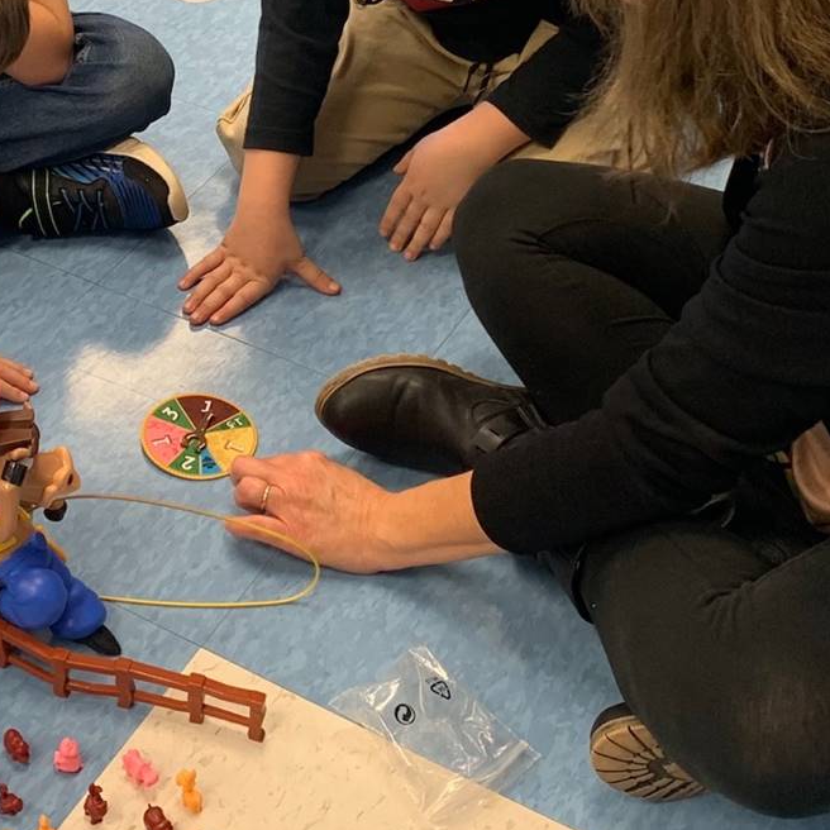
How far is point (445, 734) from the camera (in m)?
1.09
